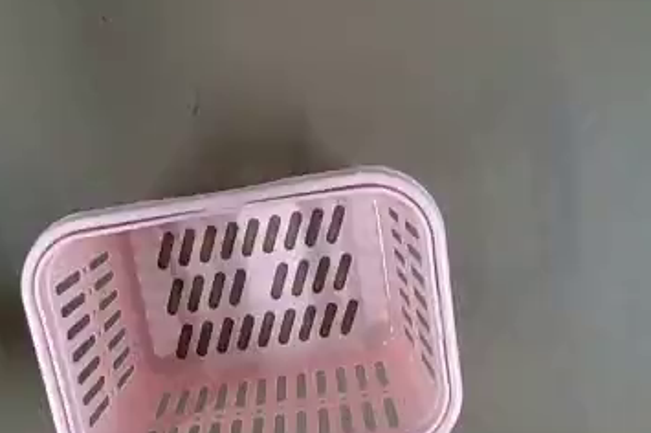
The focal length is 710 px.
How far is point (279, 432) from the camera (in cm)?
52.8
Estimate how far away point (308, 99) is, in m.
0.576
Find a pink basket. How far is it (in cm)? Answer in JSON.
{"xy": [248, 334], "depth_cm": 62.4}
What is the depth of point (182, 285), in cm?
61.5
